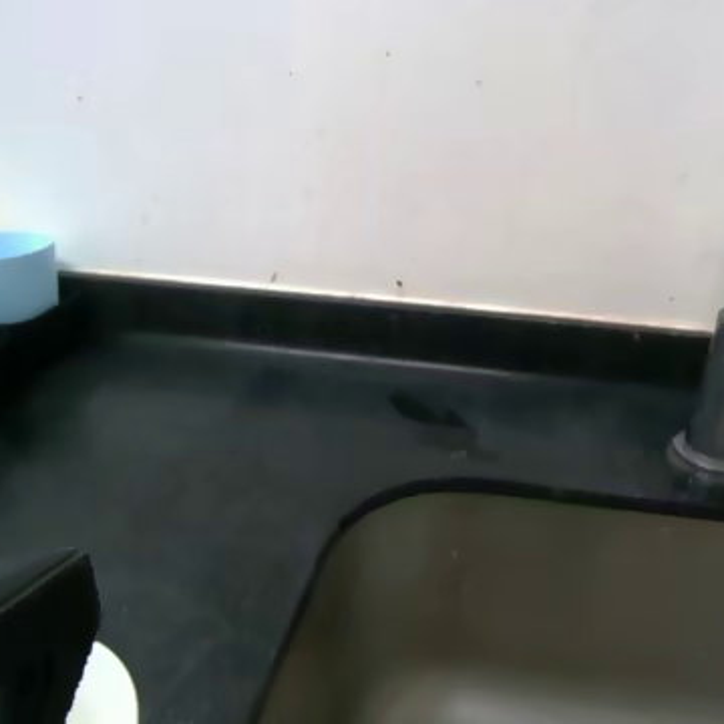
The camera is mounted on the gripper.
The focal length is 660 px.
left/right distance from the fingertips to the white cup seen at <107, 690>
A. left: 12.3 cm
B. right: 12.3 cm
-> A. left: 12.3 cm
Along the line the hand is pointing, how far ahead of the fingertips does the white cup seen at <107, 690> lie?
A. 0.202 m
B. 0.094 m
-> B. 0.094 m
